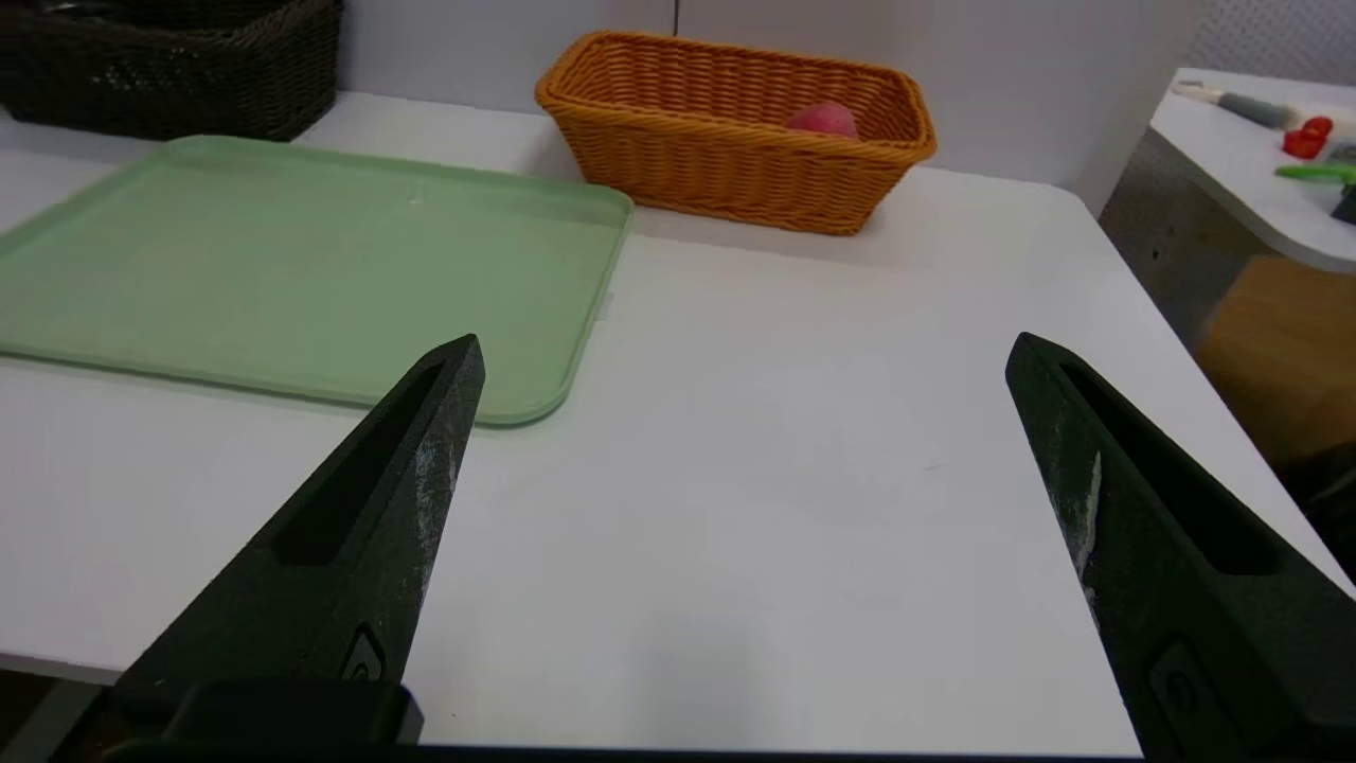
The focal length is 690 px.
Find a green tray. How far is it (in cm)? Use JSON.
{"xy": [266, 266], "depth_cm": 44.7}
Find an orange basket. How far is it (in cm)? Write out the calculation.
Position in the image: (760, 181)
Edge pixels: (542, 107), (925, 159)
Size in the image = sqrt((925 - 542)^2 + (159 - 107)^2) = 387 px
Real size: about 26.7 cm
Depth = focal length * real size / size in the image = 690 * 26.7 / 387 = 47.6 cm
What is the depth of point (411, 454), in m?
0.089
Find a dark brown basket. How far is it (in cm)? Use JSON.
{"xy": [162, 70], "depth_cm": 50.5}
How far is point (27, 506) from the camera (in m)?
0.301
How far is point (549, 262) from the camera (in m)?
0.480
